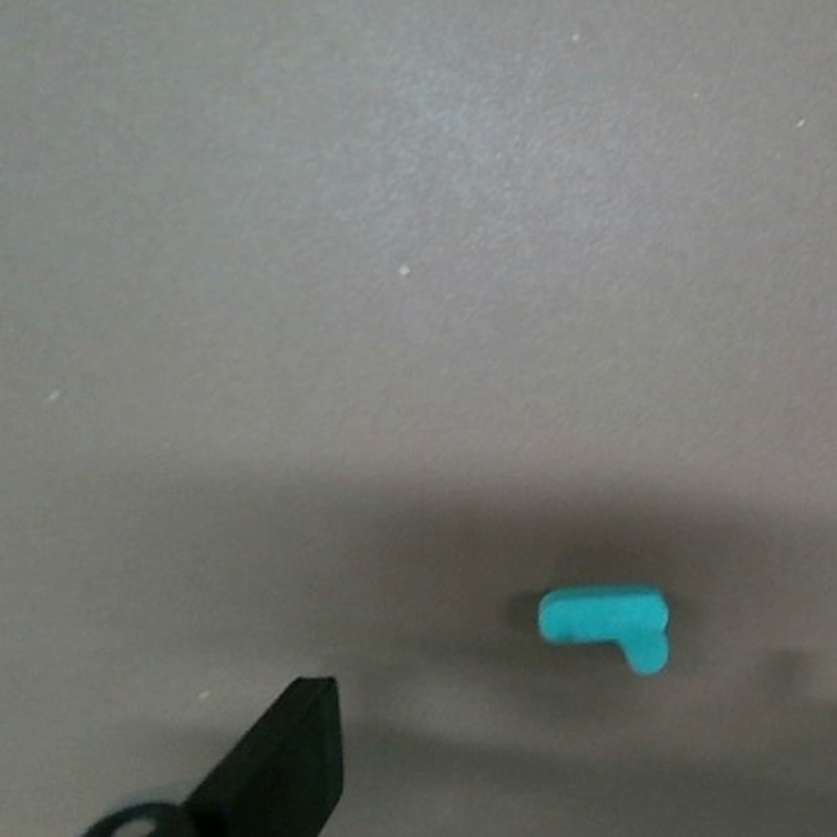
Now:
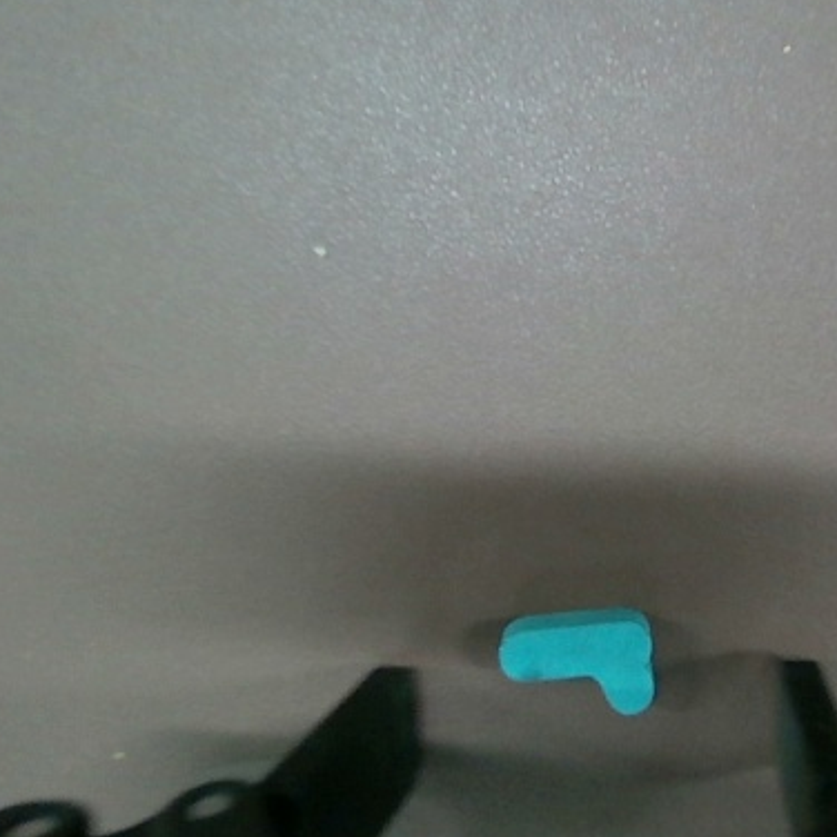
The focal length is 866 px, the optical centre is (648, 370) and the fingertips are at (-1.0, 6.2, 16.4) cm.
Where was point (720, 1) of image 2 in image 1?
[747, 79]
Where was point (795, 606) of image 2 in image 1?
[788, 591]
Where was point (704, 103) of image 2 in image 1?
[731, 164]
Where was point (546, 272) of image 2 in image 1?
[592, 298]
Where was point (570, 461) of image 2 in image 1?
[605, 459]
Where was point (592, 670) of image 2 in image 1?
[617, 635]
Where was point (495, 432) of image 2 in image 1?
[542, 434]
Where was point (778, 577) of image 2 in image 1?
[775, 564]
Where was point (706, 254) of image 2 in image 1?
[726, 290]
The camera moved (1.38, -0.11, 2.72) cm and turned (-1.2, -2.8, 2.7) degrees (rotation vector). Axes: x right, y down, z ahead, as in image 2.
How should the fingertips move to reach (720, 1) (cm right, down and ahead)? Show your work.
In image 1: (747, 79)
Lens distortion: small
Corrected for the turn = (747, 79) rotated by (1.2, 2.8, -2.7) degrees = (777, 51)
Parallax in x = 777 − 720 = 57 px
Pixels from centre = 777 − 648 = 129 px
Depth = (focal length × move right − pixels from centre × move ahead) ÷ parallax = (866 × 1.38 − 129 × 2.72) ÷ 57 = (1195.08 − 350.88) ÷ 57 = 844.2 ÷ 57 = 14.8 cm
Right of the camera = (x − centre x) × depth ÷ focal length = (720 − 648) × 14.8 ÷ 866 = 1.2 cm
Down from the camera = (y − centre y) × depth ÷ focal length = (1 − 370) × 14.8 ÷ 866 = -6.3 cm
Offset = (right, down, depth) − fingertips = (1.2, -6.3, 14.8) − (-1.0, 6.2, 16.4) = (2.2, -12.5, -1.6) cm
If I closed now, would that point be between the fingertips? no
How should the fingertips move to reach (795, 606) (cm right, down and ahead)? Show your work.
In image 1: (788, 591)
Lens distortion: small
Corrected for the turn = (788, 591) rotated by (1.2, 2.8, -2.7) degrees = (841, 566)
Parallax in x = 841 − 795 = 46 px
Pixels from centre = 841 − 648 = 193 px
Depth = (focal length × move right − pixels from centre × move ahead) ÷ parallax = (866 × 1.38 − 193 × 2.72) ÷ 46 = (1195.08 − 524.96) ÷ 46 = 670.12 ÷ 46 = 14.6 cm
Right of the camera = (x − centre x) × depth ÷ focal length = (795 − 648) × 14.6 ÷ 866 = 2.5 cm
Down from the camera = (y − centre y) × depth ÷ focal length = (606 − 370) × 14.6 ÷ 866 = 4.0 cm
Offset = (right, down, depth) − fingertips = (2.5, 4.0, 14.6) − (-1.0, 6.2, 16.4) = (3.5, -2.2, -1.8) cm
If I closed now, would that point be between the fingertips? no
